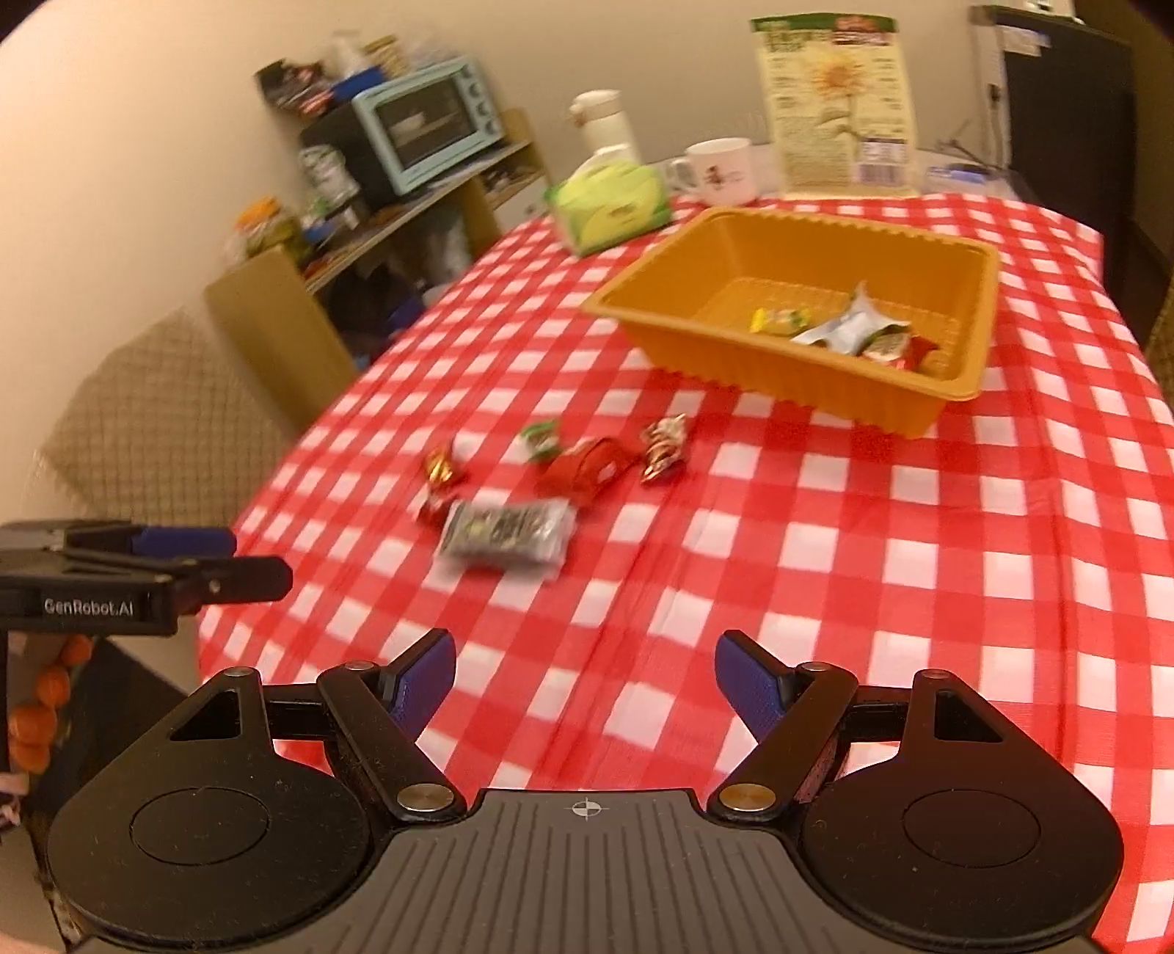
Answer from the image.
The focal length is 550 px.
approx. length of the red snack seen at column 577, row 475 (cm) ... 5
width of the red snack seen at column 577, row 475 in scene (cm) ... 3
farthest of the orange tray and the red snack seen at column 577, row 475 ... orange tray
